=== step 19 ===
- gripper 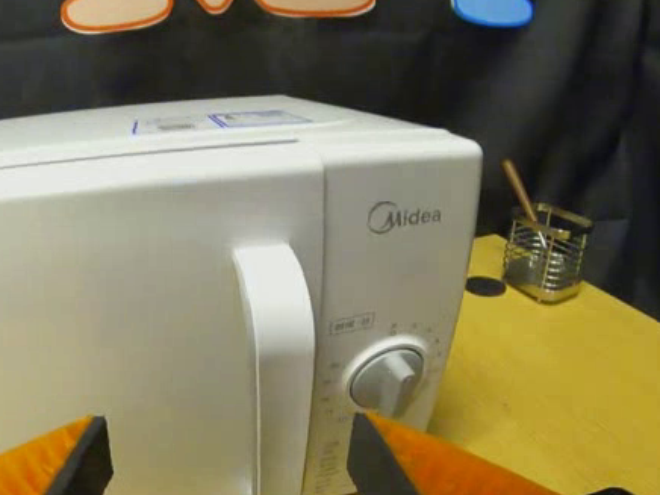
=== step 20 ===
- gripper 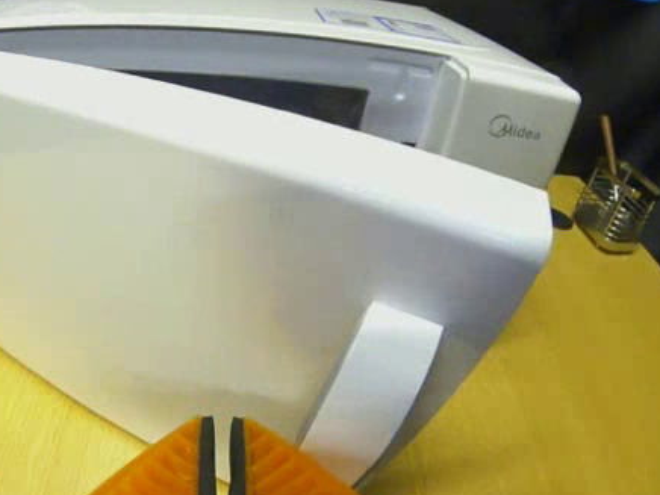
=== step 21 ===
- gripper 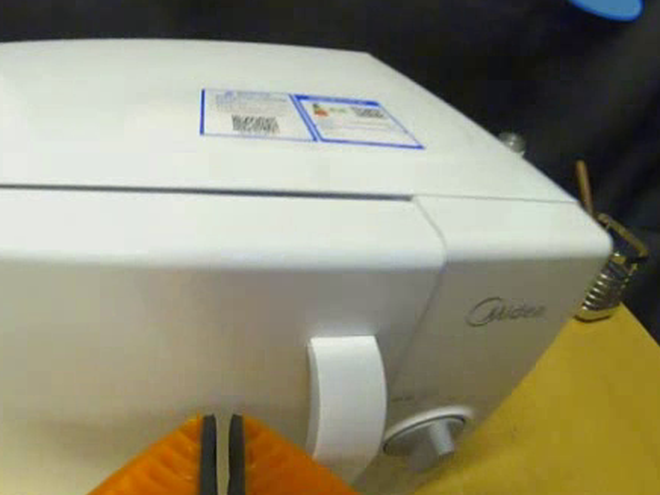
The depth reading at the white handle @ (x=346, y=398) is 0.13 meters.
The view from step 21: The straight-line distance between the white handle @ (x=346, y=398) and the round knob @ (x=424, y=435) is 0.08 meters.
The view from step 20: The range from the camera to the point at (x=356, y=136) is 0.12 meters.
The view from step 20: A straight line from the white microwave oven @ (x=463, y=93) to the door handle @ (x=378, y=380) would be 0.16 meters long.
